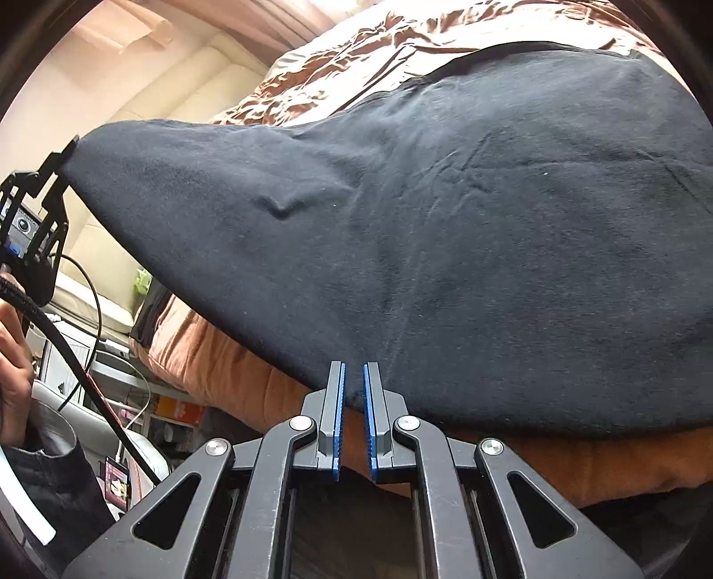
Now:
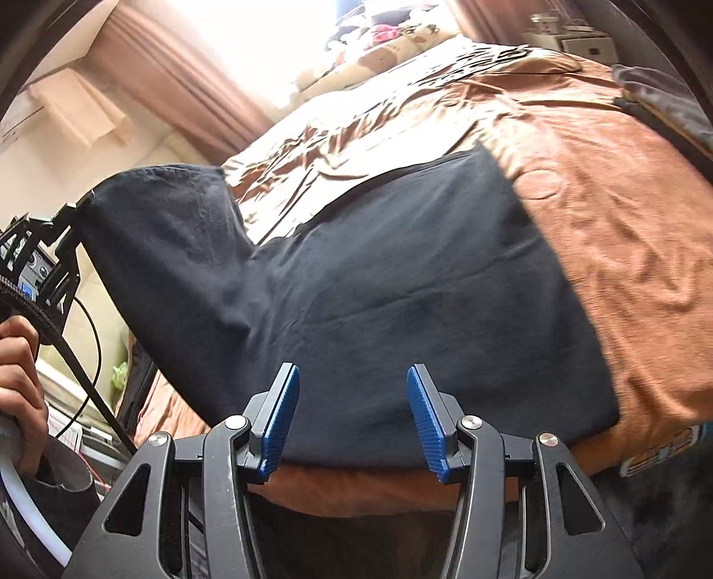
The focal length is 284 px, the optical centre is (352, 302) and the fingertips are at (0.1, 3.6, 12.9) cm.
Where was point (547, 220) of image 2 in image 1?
out of view
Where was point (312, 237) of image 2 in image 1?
[438, 88]
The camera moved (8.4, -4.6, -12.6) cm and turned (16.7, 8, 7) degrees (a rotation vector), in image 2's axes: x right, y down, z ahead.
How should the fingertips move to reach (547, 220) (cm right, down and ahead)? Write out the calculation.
Match in image 1: out of view, so can't triangulate
Depth ≈ 18.1 cm
Right of the camera ≈ 15.6 cm
Down from the camera ≈ -6.6 cm
Offset = (right, down, depth) - fingertips = (15.6, -6.6, 18.1) - (0.1, 3.6, 12.9) = (15.5, -10.2, 5.2) cm
Between the fingers? no
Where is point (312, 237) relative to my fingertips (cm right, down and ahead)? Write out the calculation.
Match in image 1: (438, 88)
Lens distortion: too large to triangulate
Depth ≈ 36.4 cm
Right of the camera ≈ -5.3 cm
Down from the camera ≈ -8.5 cm
Offset = (right, down, depth) - fingertips = (-5.3, -8.5, 36.4) - (0.1, 3.6, 12.9) = (-5.4, -12.1, 23.5) cm
Between the fingers? no
